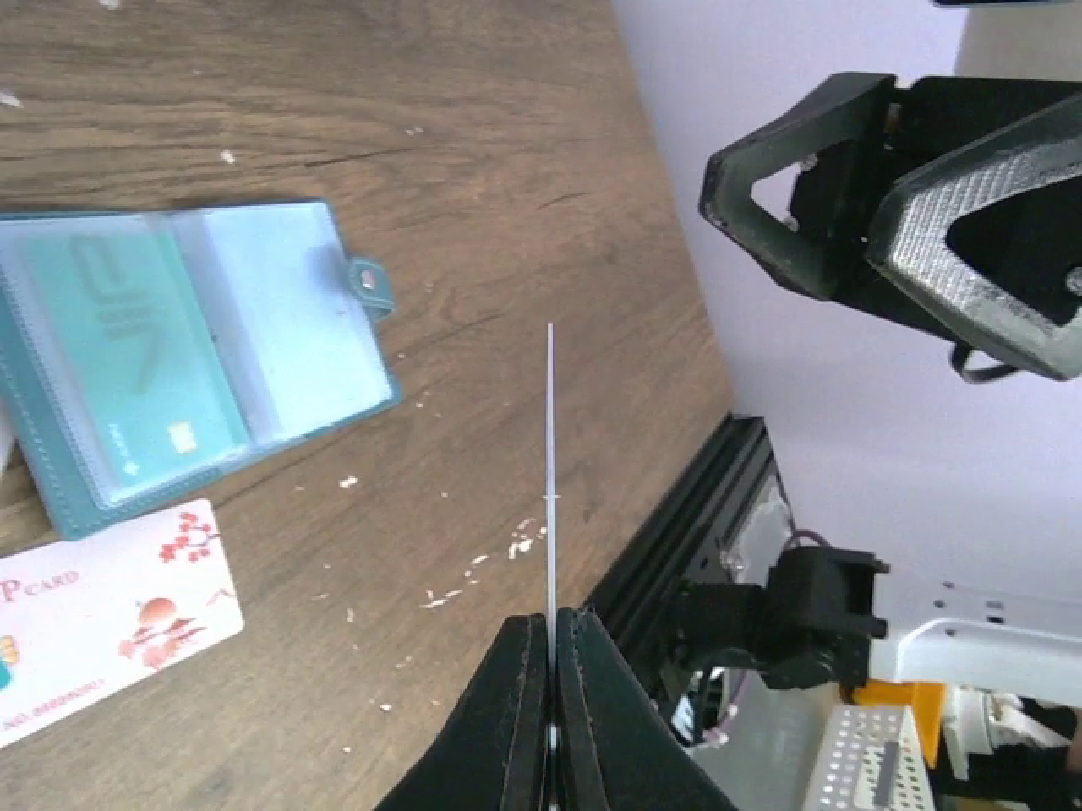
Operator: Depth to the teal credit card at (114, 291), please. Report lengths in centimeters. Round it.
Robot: 23 centimeters.
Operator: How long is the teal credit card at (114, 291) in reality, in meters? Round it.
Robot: 0.09 meters.
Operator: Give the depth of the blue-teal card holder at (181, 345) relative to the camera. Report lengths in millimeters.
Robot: 245 millimeters.
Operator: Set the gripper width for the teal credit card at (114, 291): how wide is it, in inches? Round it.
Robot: 2 inches.
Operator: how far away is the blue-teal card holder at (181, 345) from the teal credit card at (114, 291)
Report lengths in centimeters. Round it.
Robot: 3 centimeters.
